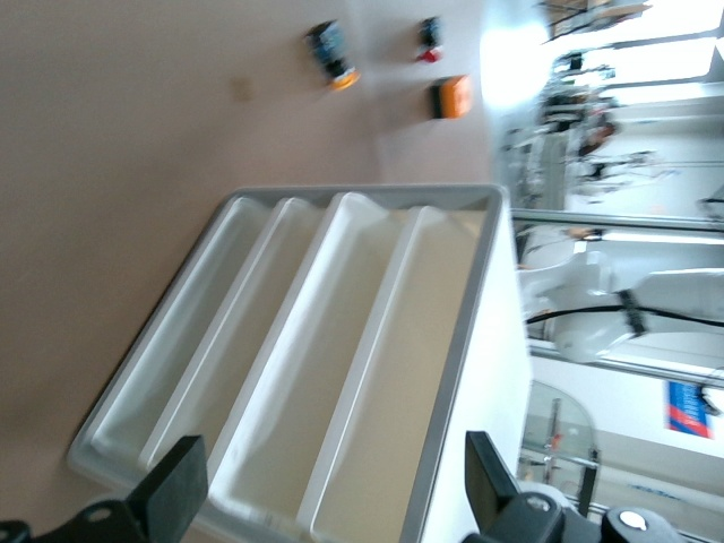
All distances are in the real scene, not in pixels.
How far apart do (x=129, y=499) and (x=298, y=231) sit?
33.4cm

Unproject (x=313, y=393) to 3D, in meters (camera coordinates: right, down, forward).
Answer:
(-0.038, 0.085, 0.320)

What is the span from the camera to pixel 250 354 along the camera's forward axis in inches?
14.69

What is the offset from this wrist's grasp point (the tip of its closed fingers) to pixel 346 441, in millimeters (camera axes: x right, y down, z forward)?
(-2, 43, 114)

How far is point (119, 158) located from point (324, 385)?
251 mm

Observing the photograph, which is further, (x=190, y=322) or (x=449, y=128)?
(x=449, y=128)

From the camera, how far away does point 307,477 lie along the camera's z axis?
0.282 metres

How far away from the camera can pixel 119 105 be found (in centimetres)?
35.6

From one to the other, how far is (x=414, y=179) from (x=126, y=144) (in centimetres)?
64.4

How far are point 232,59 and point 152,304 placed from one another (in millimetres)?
264

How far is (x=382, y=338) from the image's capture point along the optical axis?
315 millimetres

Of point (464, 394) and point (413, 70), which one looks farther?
point (413, 70)

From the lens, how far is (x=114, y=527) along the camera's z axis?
0.099 meters

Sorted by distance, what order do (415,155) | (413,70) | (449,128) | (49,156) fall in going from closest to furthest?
(49,156), (413,70), (415,155), (449,128)

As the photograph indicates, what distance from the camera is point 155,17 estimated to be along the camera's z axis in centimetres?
37.4

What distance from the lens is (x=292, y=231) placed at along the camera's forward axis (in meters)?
0.430

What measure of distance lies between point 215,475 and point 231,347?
118mm

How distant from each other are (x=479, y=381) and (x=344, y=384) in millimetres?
96

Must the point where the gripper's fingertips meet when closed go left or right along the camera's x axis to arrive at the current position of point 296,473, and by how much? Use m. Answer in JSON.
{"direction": "left", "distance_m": 0.035}

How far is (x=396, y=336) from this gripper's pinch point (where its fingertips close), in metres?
0.159

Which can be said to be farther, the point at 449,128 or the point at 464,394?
the point at 449,128

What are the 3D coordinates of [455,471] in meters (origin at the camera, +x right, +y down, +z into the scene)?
(0.055, 0.119, 0.267)

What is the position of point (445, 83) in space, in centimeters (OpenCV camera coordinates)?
(16.7, -40.6, 91.6)

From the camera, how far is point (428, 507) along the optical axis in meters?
0.232

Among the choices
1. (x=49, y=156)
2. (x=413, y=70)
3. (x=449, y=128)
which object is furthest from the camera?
(x=449, y=128)

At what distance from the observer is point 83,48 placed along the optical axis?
32.7 centimetres

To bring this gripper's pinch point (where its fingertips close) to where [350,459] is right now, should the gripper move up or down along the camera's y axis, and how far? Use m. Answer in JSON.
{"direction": "down", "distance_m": 0.052}
